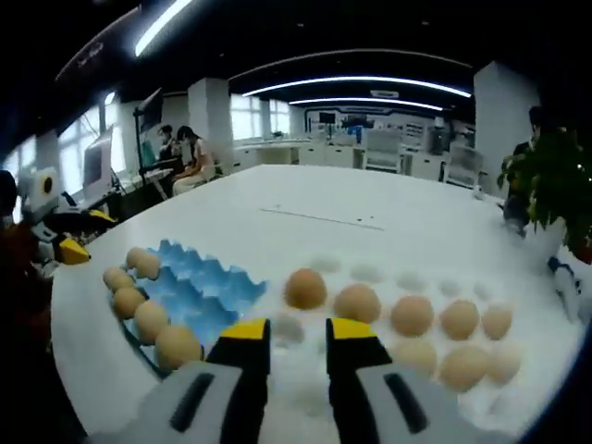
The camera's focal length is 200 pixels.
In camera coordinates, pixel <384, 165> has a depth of 212 centimeters.
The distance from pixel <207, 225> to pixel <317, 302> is 33 centimeters.
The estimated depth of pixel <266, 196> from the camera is 56 centimeters.
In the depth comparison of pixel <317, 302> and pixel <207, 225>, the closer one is pixel <317, 302>.
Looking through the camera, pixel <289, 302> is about 17 centimeters away.
